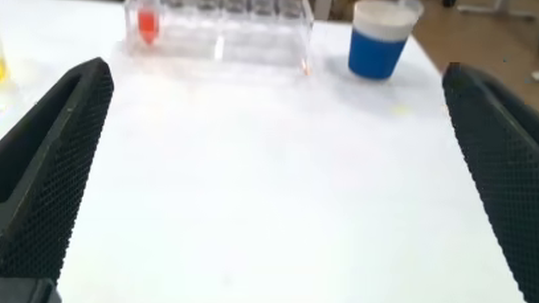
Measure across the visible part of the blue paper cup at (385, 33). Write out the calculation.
True size ≈ 10.7 cm
Edge pixels: (381, 80), (389, 0)
Apparent size = √((389 − 381)² + (80 − 0)²) = 80 px
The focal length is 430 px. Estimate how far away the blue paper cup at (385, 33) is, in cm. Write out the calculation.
Depth = focal length × true size / apparent size = 430 × 10.7 / 80 = 57.5 cm
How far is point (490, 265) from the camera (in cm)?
35.0
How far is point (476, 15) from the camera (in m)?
2.968
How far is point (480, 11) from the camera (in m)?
2.982
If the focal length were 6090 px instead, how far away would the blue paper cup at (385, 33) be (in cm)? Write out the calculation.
Depth = focal length × true size / apparent size = 6090 × 10.7 / 80 = 814.5 cm
